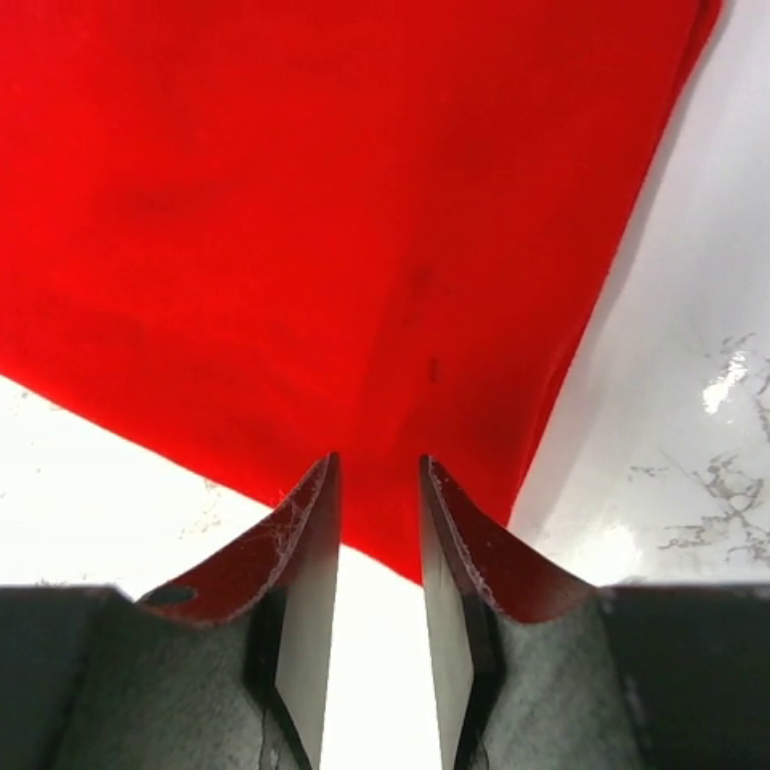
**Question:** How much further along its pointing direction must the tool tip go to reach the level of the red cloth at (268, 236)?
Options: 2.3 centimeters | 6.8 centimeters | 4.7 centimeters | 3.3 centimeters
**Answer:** 6.8 centimeters

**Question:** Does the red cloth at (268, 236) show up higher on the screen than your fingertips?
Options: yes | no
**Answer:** yes

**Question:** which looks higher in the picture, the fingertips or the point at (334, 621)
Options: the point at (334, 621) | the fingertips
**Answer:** the fingertips

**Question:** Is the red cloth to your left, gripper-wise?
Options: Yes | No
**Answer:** Yes

